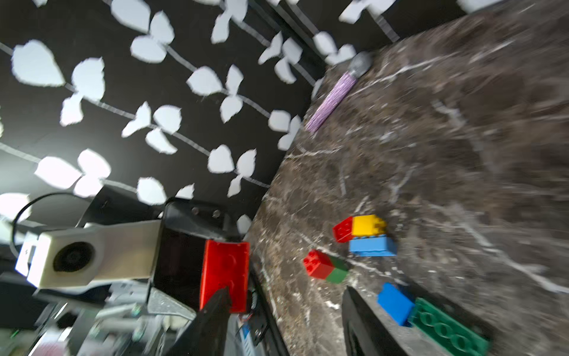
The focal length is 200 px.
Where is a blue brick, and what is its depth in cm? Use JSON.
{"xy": [394, 302], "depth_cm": 26.6}
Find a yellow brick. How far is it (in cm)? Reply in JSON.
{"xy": [368, 225], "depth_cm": 33.8}
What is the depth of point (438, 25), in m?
0.450
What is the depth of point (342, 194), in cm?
45.5
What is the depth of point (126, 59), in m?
0.576
